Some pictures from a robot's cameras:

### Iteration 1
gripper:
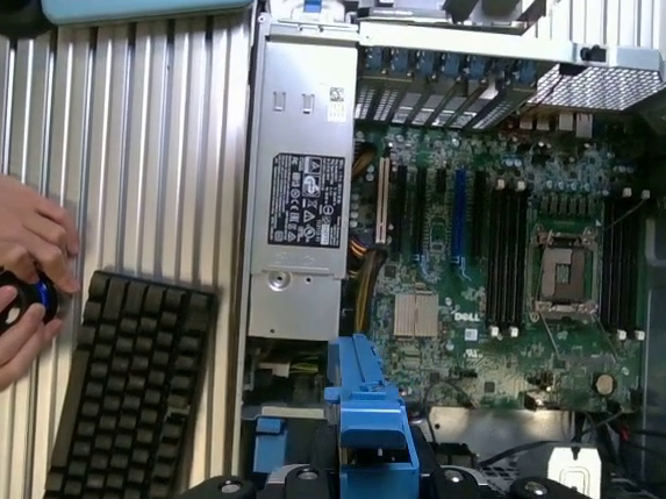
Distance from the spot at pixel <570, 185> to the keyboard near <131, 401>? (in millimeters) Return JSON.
{"result_mm": 496}

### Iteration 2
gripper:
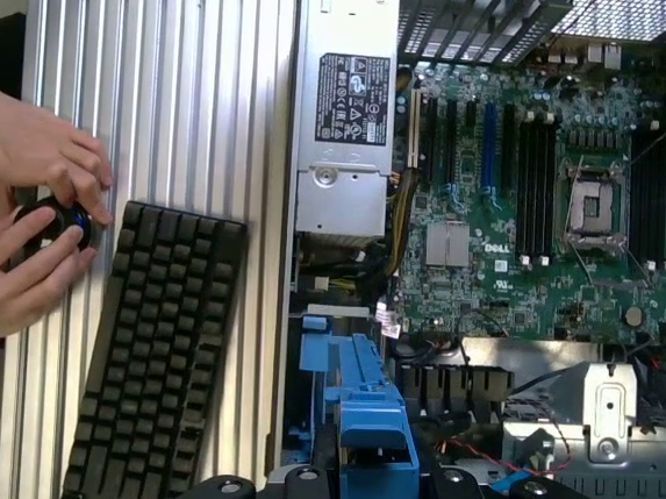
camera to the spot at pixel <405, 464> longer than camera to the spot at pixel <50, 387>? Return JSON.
{"result": false}
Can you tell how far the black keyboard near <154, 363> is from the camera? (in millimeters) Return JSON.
{"result_mm": 440}
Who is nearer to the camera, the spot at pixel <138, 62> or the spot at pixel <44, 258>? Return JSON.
{"result": "spot at pixel <44, 258>"}
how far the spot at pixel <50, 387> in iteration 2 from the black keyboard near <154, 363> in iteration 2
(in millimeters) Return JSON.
{"result_mm": 129}
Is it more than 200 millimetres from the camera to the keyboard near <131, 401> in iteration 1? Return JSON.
{"result": true}
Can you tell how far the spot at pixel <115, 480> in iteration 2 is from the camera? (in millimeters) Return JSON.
{"result_mm": 432}
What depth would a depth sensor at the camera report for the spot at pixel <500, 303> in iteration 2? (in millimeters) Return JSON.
{"result_mm": 470}
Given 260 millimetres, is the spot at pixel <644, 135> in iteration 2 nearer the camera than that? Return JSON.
{"result": false}
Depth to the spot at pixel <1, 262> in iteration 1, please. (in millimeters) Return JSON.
{"result_mm": 412}
